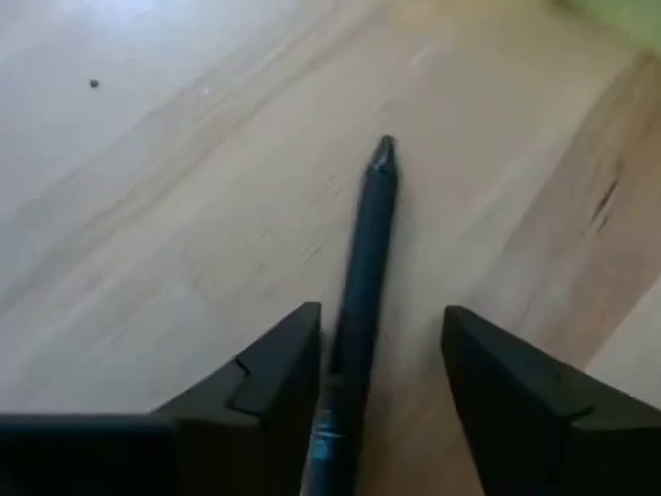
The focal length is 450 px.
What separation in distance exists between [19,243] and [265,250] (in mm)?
61

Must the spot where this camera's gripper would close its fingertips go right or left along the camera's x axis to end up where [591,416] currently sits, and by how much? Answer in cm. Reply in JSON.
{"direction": "right", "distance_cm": 2.0}

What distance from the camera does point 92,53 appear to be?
12.5cm

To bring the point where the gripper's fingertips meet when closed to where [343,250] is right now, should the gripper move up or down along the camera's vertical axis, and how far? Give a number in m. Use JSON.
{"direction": "up", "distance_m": 0.020}

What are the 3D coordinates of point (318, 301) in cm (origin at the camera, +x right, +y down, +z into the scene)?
(-0.3, 1.2, 10.3)

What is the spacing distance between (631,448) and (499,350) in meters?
0.03

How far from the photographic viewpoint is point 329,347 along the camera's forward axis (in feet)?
0.33

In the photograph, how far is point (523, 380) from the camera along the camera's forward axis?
2.68 inches

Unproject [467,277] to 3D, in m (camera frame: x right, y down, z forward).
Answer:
(0.032, 0.007, 0.102)

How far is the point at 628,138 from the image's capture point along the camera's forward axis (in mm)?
108

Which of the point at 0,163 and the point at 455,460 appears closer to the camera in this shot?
the point at 455,460

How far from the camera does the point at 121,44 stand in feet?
0.41

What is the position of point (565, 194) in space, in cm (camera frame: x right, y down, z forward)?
(5.7, -1.3, 10.6)

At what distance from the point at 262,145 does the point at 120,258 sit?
4.4 cm

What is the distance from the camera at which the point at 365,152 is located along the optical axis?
11.2cm

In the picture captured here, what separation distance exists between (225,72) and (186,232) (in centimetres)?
4.5

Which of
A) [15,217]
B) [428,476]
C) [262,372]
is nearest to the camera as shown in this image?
[262,372]

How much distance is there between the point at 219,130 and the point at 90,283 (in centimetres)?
4.9

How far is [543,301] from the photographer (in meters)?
0.10

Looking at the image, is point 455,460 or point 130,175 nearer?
point 455,460

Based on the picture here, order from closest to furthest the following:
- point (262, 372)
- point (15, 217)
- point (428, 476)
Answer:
point (262, 372) < point (428, 476) < point (15, 217)

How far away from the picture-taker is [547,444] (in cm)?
6.2

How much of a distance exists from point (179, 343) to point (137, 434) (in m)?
0.07

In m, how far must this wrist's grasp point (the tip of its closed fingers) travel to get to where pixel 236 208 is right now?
0.05

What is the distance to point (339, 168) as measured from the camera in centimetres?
11.1

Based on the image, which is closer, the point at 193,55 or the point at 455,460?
the point at 455,460

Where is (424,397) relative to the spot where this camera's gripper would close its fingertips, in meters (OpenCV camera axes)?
(0.006, 0.012, -0.014)
